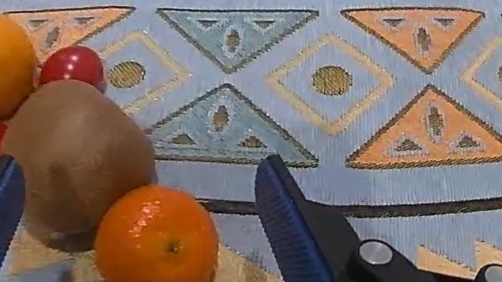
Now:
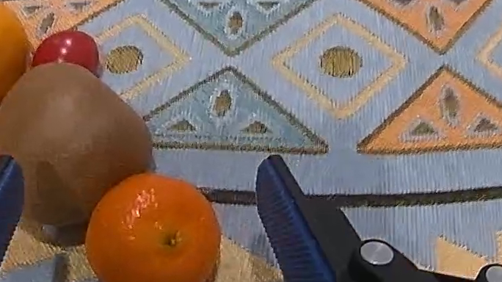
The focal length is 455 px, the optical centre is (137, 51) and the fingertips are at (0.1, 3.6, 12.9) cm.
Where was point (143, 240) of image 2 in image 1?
[149, 248]
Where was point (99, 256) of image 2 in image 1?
[106, 262]
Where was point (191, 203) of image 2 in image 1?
[191, 212]
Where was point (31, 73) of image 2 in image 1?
[41, 89]
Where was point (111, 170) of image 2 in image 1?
[117, 183]
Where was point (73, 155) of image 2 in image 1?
[82, 169]
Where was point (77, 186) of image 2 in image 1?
[86, 197]
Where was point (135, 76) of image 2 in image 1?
[137, 90]
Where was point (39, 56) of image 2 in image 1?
[47, 72]
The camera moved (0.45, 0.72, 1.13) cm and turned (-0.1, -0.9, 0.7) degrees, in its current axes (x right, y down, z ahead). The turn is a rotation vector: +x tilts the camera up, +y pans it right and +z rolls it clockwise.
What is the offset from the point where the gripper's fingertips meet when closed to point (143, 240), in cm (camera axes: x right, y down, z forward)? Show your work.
In image 1: (149, 248)
Lens distortion: large, but it has little effect on this depth
With the camera's turn undone = (149, 248) rotated by (0.1, 0.9, -0.7) degrees = (159, 247)
Shift in x = 159 - 143 = 16 px
Pixels from centre = 159 - 137 = 22 px
Depth = (focal length * move right - pixels from centre * move ahead) / shift = (455 * 0.45 - 22 * 1.13) / 16 = (204.75 - 24.86) / 16 = 179.89 / 16 = 11.2 cm
Right of the camera ~ 0.2 cm
Down from the camera ~ 5.0 cm
Offset = (right, down, depth) - fingertips = (0.2, 5.0, 11.2) - (0.1, 3.6, 12.9) = (0.1, 1.4, -1.7) cm
Between the fingers? yes
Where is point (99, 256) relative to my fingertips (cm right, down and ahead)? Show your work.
In image 1: (106, 262)
Lens distortion: large, but it has little effect on this depth
With the camera's turn undone = (106, 262) rotated by (0.1, 0.9, -0.7) degrees = (116, 261)
Shift in x = 116 - 99 = 17 px
Pixels from centre = 116 - 137 = -21 px
Depth = (focal length * move right - pixels from centre * move ahead) / shift = (455 * 0.45 - (-21) * 1.13) / 17 = (204.75 - (-23.73)) / 17 = 228.48 / 17 = 13.4 cm
Right of the camera ~ -1.2 cm
Down from the camera ~ 6.6 cm
Offset = (right, down, depth) - fingertips = (-1.2, 6.6, 13.4) - (0.1, 3.6, 12.9) = (-1.3, 3.0, 0.5) cm
Between the fingers? no
